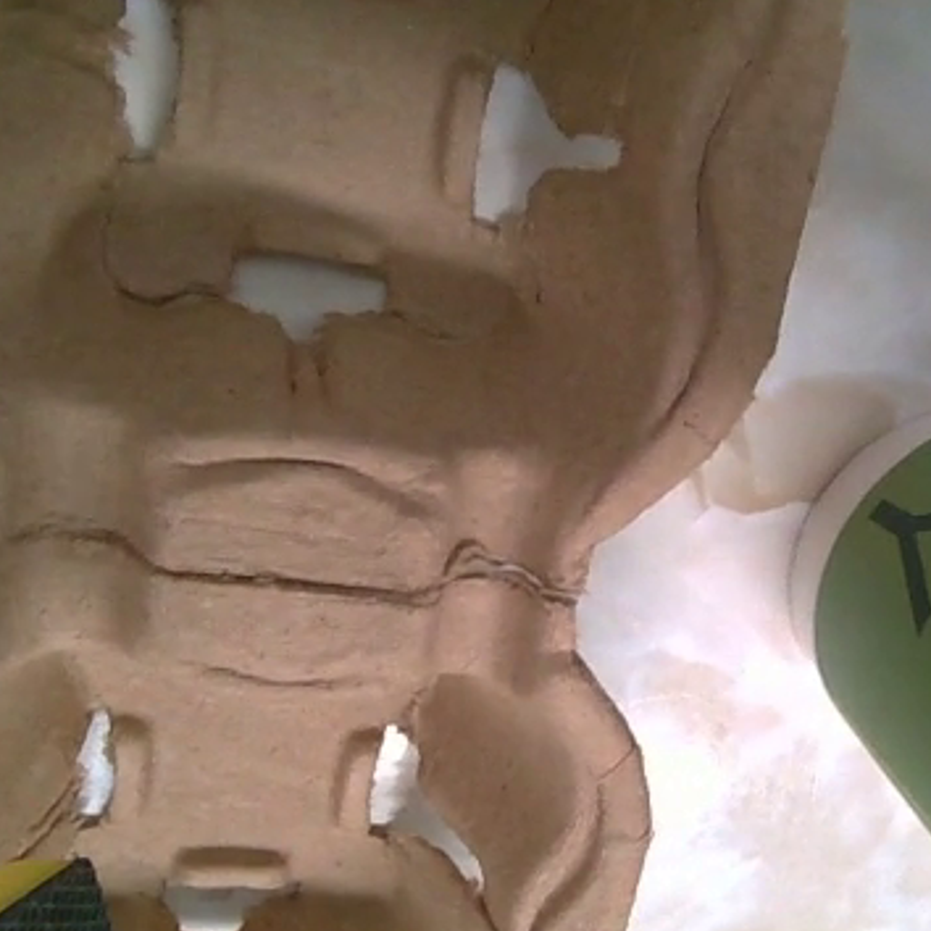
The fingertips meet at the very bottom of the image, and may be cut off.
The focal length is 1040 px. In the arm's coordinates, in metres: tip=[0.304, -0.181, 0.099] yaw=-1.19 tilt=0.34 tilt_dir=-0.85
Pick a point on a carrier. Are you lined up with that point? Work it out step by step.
Carrier: pixel (282, 429)
Where the gripper would land: (469, 674)
Gap right in the picture: about -0.021 m
Gap up in the picture: about 0.036 m
Picture right, in the arm's axes = (cos(yaw), sin(yaw)) = (cos(-1.19), sin(-1.19)) = (0.372, -0.928)
Picture up, in the arm's axes = (-sin(yaw), cos(yaw)) = (0.928, 0.372)
Move = gap right * picture right + gap up * picture up = -0.021 * (0.372, -0.928) + 0.036 * (0.928, 0.372) = (0.026, 0.033) m
New position = tip + move = (0.304, -0.181) + (0.026, 0.033) = (0.330, -0.148) m
Distance to move = sqrt(0.026^2 + 0.033^2) = 0.042 m
Lined up (within 0.02 m)? 0.042 >= 0.02, so no
